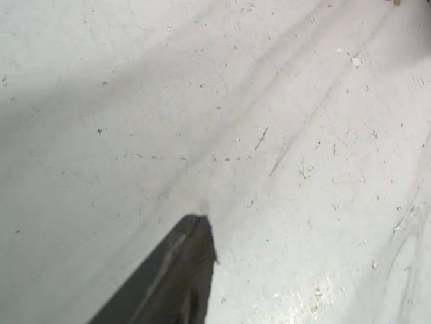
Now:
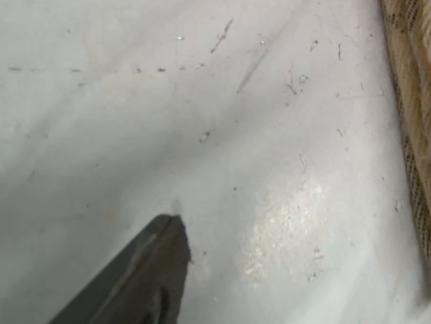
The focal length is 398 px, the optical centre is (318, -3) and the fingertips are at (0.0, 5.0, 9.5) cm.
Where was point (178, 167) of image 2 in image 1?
[235, 222]
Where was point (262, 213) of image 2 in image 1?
[283, 259]
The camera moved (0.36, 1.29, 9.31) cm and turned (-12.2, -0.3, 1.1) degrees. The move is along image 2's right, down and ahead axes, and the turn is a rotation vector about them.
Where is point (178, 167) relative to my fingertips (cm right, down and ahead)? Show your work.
Same point in image 1: (235, 222)
Lens distortion: small
With the camera's turn undone = (235, 222) rotated by (12.2, 0.3, -1.1) degrees = (248, 122)
Disparity in x = 248 − 178 = 70 px
Pixels from centre = 248 − 318 = -70 px
Depth = (focal length × move right − pixels from centre × move ahead) ÷ disparity = (398 × 0.36 − (-70) × 9.31) ÷ 70 = (143.28 − (-651.7)) ÷ 70 = 794.98 ÷ 70 = 11.4 cm
Right of the camera ≈ -4.0 cm
Down from the camera ≈ 4.6 cm
Offset = (right, down, depth) − fingertips = (-4.0, 4.6, 11.4) − (0.0, 5.0, 9.5) = (-4.0, -0.4, 1.9) cm
Is that point where the fingertips would close? no
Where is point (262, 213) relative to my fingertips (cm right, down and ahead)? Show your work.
Same point in image 1: (283, 259)
Lens distortion: small, but non-square pixels can throw off triangulation
Estimated depth ≈ 13.1 cm
Right of the camera ≈ -1.9 cm
Down from the camera ≈ 6.6 cm
Offset = (right, down, depth) − fingertips = (-1.9, 6.6, 13.1) − (0.0, 5.0, 9.5) = (-1.9, 1.6, 3.6) cm
Is that point where the fingertips would close? no
